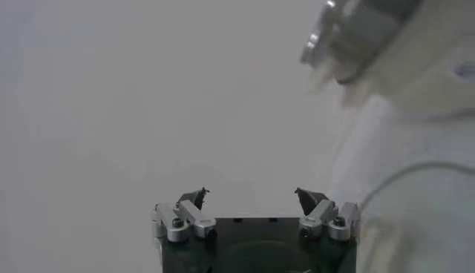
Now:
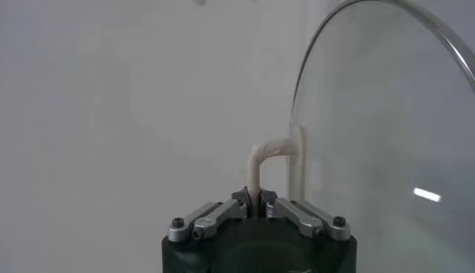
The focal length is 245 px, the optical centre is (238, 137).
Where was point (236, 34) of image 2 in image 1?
[297, 102]
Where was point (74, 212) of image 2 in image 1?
[108, 181]
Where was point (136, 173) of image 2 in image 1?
[172, 172]
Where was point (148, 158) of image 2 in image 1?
[187, 164]
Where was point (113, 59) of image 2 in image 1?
[197, 79]
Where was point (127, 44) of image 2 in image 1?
[213, 74]
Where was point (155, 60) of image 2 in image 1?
[228, 94]
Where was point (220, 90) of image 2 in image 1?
[266, 138]
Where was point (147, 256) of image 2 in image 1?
[147, 243]
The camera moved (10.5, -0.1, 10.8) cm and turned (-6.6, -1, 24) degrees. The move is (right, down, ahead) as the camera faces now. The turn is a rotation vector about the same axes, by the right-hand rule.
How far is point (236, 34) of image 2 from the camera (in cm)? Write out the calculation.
In image 1: (297, 102)
Lens distortion: small
Corrected for the turn = (297, 102) rotated by (6.6, 1, -24) degrees = (277, 50)
Parallax in x = 277 - 236 = 41 px
Pixels from centre = 277 - 238 = 39 px
Depth = (focal length × move right - pixels from centre × move ahead) / parallax = (245 × 10.5 - 39 × 10.8) / 41 = (2572.5 - 421.2) / 41 = 2151.3 / 41 = 52.5 cm
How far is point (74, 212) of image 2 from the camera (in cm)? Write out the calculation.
In image 1: (108, 181)
Lens distortion: small
Corrected for the turn = (108, 181) rotated by (6.6, 1, -24) degrees = (139, 199)
Parallax in x = 139 - 74 = 65 px
Pixels from centre = 139 - 238 = -99 px
Depth = (focal length × move right - pixels from centre × move ahead) / parallax = (245 × 10.5 - (-99) × 10.8) / 65 = (2572.5 - (-1069.2)) / 65 = 3641.7 / 65 = 56.0 cm
